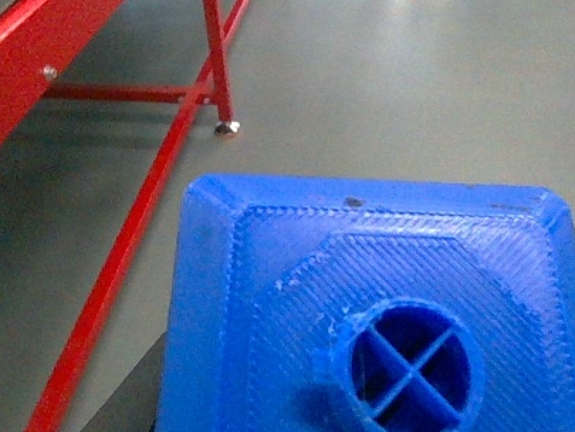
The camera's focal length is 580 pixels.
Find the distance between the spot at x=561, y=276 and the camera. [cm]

The spot at x=561, y=276 sits about 6.6 cm away.

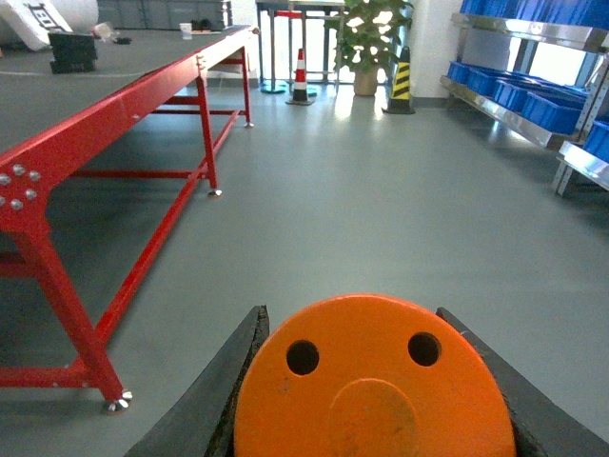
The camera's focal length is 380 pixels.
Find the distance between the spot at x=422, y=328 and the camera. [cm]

The spot at x=422, y=328 sits about 6.7 cm away.

